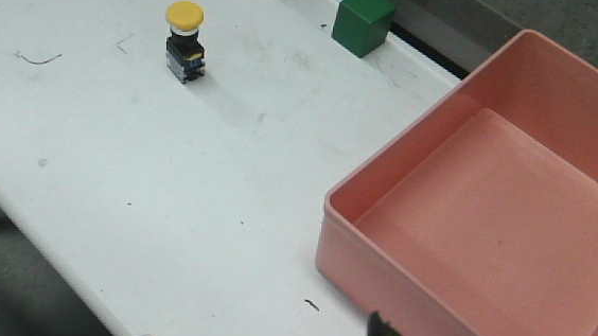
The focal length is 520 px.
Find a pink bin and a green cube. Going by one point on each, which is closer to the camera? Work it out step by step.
Pink bin: pixel (460, 234), depth ≈ 50.2 cm
Green cube: pixel (366, 13), depth ≈ 58.6 cm
Compare the depths: 50.2 < 58.6
Answer: pink bin
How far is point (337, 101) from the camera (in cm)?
58.4
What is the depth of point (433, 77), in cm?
61.5
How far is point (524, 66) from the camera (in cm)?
53.3
